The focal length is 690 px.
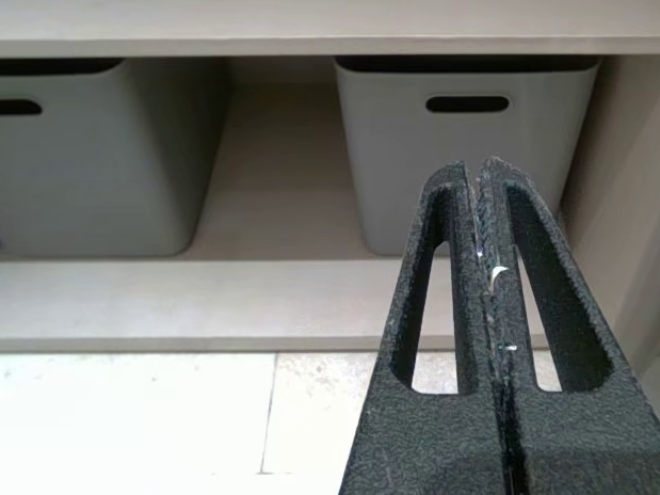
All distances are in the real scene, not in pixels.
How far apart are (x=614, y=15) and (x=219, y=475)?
1.912 feet

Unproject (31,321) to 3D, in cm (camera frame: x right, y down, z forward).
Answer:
(-33.7, 8.2, 84.2)

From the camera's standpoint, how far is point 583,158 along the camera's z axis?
72.5 centimetres

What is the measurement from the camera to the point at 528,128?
652mm

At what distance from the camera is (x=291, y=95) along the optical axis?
104.0 centimetres

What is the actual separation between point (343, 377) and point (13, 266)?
425mm

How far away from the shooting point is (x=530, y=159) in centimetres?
68.8

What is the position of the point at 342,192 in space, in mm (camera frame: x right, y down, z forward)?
(19, -75, 920)

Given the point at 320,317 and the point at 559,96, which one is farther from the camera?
the point at 320,317

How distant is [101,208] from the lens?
31.51 inches

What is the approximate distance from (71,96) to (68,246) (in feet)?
0.834

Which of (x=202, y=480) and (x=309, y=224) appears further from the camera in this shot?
(x=309, y=224)

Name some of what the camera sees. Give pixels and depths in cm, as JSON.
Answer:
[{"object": "grey tubs", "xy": [469, 138], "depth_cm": 66.8}]

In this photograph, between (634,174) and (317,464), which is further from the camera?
(317,464)

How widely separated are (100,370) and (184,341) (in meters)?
0.099

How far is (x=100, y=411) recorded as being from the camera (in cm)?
80.3

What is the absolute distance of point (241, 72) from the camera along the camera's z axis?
1047mm

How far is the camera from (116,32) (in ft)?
1.638
